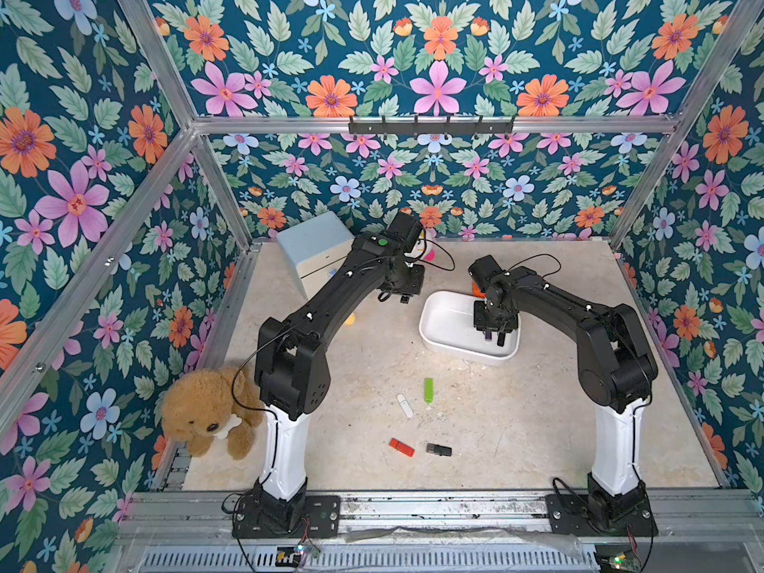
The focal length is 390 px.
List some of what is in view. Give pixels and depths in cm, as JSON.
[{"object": "black silver usb drive", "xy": [434, 449], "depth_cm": 83.3}, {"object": "red usb drive", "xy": [405, 449], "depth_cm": 83.5}]
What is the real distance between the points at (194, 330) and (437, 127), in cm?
80.9
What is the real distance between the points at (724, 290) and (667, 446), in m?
0.361
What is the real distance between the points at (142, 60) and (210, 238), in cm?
44.4
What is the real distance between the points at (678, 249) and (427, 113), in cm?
72.0
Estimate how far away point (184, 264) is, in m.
0.974
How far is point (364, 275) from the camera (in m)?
0.606
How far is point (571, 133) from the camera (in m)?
0.993
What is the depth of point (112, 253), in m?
0.686
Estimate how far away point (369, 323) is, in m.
1.037
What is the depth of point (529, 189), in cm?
112.1
